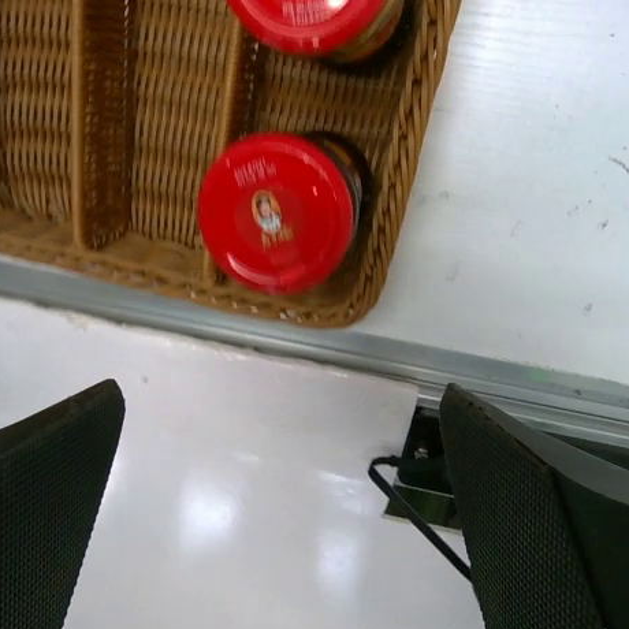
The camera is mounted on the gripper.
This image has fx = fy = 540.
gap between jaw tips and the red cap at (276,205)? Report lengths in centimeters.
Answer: 9.8 centimeters
